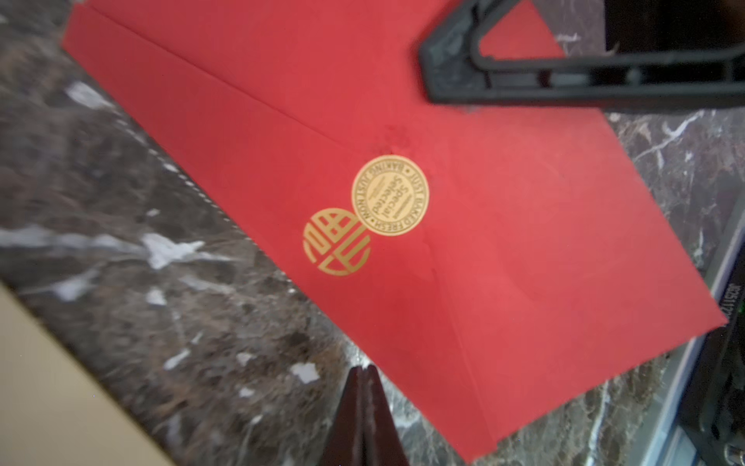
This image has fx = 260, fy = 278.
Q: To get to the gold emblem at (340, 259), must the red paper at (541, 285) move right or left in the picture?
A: Left
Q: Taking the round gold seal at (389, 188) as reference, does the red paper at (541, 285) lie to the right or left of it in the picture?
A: Right
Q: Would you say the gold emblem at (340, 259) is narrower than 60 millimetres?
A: Yes
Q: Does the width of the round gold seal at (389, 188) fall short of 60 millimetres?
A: Yes
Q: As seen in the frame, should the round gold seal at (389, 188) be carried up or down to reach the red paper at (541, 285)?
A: Down
